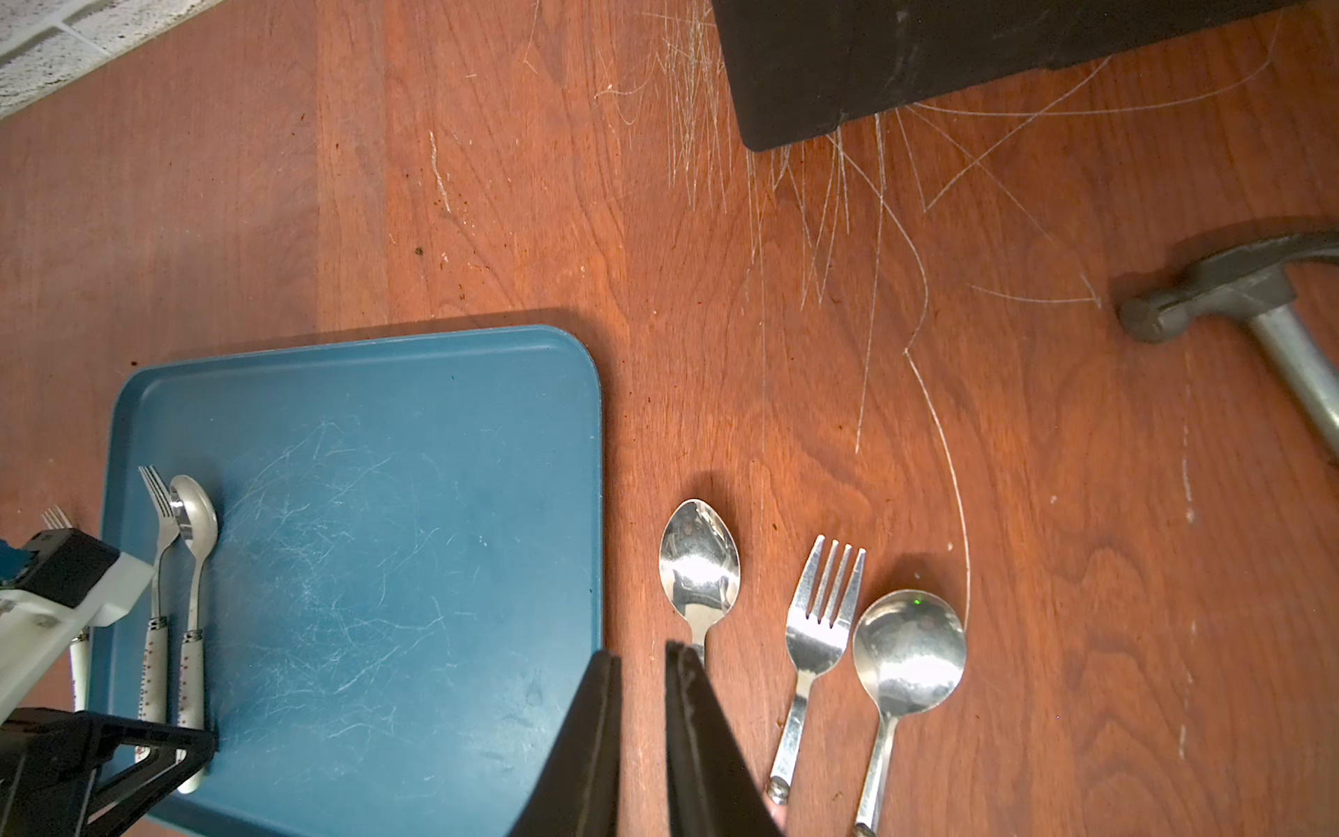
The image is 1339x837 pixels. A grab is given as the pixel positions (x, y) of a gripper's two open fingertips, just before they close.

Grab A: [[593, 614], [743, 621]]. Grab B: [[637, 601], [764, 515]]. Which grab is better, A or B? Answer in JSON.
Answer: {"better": "B", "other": "slips"}

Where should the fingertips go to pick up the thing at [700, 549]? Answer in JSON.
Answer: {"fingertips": [[641, 557], [766, 567]]}

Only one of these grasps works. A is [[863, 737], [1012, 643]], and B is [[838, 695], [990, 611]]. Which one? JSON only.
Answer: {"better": "B", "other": "slips"}

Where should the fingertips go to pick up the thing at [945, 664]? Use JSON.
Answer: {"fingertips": [[846, 580], [964, 717]]}

